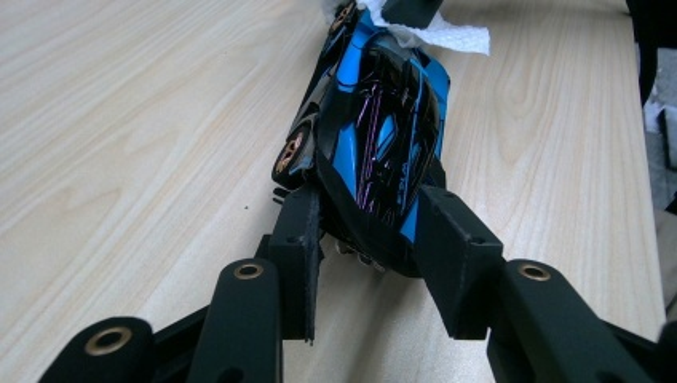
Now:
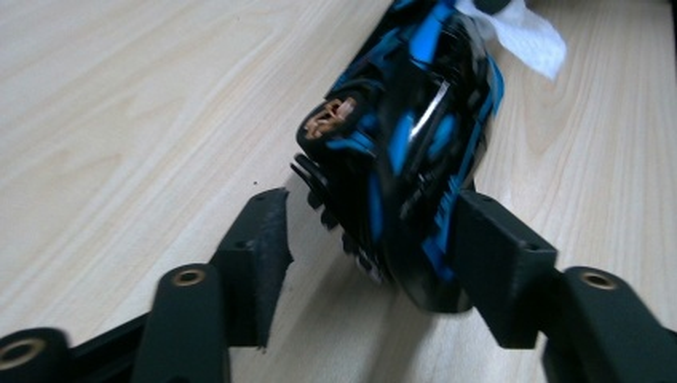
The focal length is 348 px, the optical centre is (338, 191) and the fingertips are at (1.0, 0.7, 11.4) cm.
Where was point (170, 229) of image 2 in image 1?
[169, 255]
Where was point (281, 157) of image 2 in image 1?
[269, 182]
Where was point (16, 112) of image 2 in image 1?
[24, 154]
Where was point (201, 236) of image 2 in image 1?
[199, 260]
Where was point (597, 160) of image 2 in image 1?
[566, 167]
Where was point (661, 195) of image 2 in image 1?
[626, 196]
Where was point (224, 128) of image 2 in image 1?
[215, 157]
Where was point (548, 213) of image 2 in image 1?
[521, 219]
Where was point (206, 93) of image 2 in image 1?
[198, 125]
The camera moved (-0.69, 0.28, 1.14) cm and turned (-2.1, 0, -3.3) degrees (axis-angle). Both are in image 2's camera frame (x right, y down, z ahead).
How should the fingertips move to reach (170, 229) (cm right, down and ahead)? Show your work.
Same point in image 1: (169, 255)
Lens distortion: small
Without the rotation = (169, 255) rotated by (2.1, 0, 3.3) degrees = (167, 232)
Parallax in x = 167 - 170 = -3 px, too small to triangulate
Depth by eye ≈ 13.5 cm
Right of the camera = (x - centre x) * depth / focal length = (170 - 338) * 13.5 / 348 = -6.5 cm
Down from the camera = (y - centre y) * depth / focal length = (229 - 191) * 13.5 / 348 = 1.5 cm
Offset = (right, down, depth) - fingertips = (-6.5, 1.5, 13.5) - (1.0, 0.7, 11.4) = (-7.5, 0.8, 2.1) cm
Would closing now pinch that exact spot? no
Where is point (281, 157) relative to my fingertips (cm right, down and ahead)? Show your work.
Same point in image 1: (269, 182)
Lens distortion: small
Without the rotation = (269, 182) rotated by (2.1, 0, 3.3) degrees = (270, 165)
Parallax in x = 270 - 281 = -11 px
Pixels from centre = 270 - 338 = -68 px
Depth = (focal length * move right - pixels from centre * move ahead) / parallax = (348 * (-0.69) - (-68) * 1.14) / (-11) = (-240.12 - (-77.52)) / (-11) = -162.6 / (-11) = 14.8 cm
Right of the camera = (x - centre x) * depth / focal length = (281 - 338) * 14.8 / 348 = -2.4 cm
Down from the camera = (y - centre y) * depth / focal length = (157 - 191) * 14.8 / 348 = -1.4 cm
Offset = (right, down, depth) - fingertips = (-2.4, -1.4, 14.8) - (1.0, 0.7, 11.4) = (-3.4, -2.1, 3.4) cm
Would closing now pinch that exact spot? no
